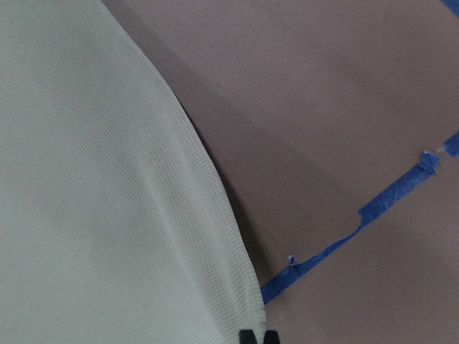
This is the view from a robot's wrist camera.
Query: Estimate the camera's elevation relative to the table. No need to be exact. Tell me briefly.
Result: It's 8 inches up.
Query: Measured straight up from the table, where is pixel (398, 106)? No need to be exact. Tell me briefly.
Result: Its height is 0 inches.
